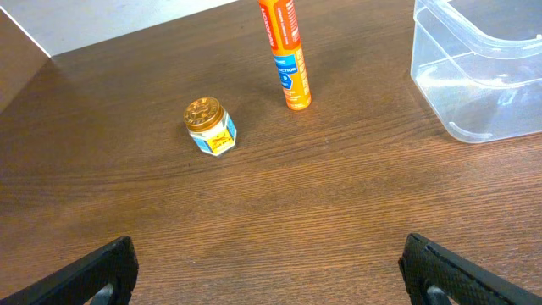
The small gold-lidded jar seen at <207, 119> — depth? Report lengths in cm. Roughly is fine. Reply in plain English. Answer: The estimated depth of the small gold-lidded jar seen at <207, 119> from the camera is 26 centimeters.
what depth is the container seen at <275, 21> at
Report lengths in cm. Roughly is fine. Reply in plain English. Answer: From the viewpoint of this photo, the container seen at <275, 21> is 23 centimeters away.
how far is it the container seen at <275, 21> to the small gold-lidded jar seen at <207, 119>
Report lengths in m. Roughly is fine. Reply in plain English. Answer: Straight-line distance, the container seen at <275, 21> to the small gold-lidded jar seen at <207, 119>: 0.11 meters.
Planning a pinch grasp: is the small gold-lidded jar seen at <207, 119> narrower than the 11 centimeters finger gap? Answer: yes
